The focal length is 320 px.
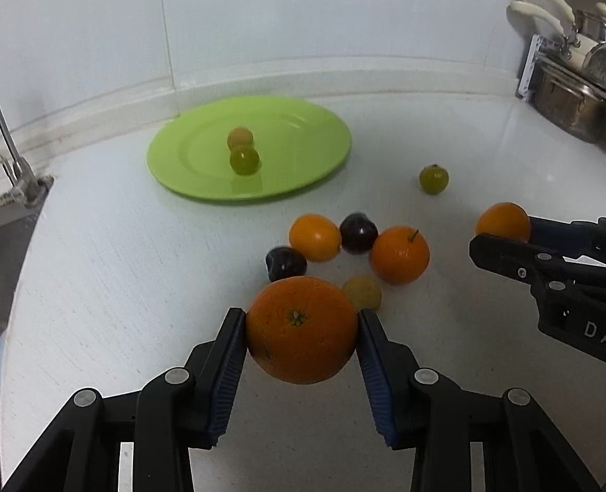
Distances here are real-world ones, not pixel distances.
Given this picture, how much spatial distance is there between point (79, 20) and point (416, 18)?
0.503 m

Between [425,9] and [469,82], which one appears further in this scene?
[469,82]

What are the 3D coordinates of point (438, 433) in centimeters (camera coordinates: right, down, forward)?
(2.9, 4.1, 5.7)

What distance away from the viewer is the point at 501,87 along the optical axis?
0.543m

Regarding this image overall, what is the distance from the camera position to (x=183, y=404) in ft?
0.230

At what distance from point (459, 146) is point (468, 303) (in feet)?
0.811

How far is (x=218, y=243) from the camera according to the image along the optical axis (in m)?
0.247

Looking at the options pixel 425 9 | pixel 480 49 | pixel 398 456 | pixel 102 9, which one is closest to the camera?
pixel 398 456

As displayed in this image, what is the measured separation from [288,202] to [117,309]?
168 millimetres

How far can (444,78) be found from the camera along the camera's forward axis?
1.616 ft

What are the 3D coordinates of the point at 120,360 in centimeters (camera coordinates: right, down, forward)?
(-11.9, 7.6, 17.6)

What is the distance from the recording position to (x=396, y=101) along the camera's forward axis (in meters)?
0.455

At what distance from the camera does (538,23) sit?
1.471 feet

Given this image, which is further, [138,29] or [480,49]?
[480,49]

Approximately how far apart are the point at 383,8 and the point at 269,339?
50.2cm

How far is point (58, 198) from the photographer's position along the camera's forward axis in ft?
0.947

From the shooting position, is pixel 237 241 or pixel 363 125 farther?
pixel 363 125

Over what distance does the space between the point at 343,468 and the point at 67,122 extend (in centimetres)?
49.7

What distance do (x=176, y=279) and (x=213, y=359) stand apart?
0.496 feet

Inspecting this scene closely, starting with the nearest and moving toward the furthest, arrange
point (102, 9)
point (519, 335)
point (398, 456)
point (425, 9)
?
point (398, 456) → point (519, 335) → point (102, 9) → point (425, 9)

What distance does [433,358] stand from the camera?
0.602ft

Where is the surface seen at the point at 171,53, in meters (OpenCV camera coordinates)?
(-0.175, -0.254, 0.344)

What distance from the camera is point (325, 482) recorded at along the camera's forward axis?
0.135 meters
